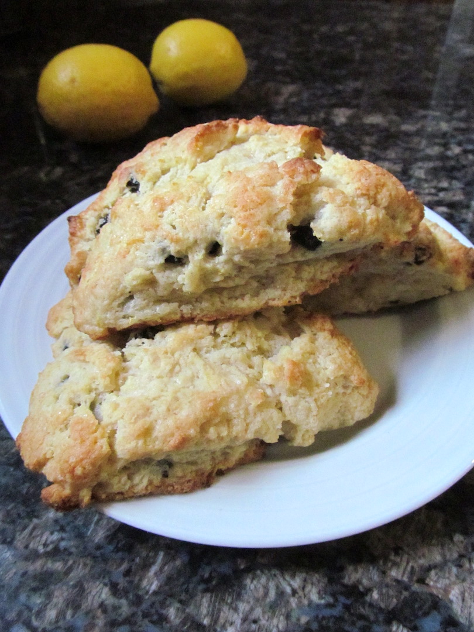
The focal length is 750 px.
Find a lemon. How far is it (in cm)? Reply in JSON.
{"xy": [96, 93], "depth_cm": 40.2}
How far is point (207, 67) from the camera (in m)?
0.442
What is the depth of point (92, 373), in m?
0.285
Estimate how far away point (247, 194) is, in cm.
27.7
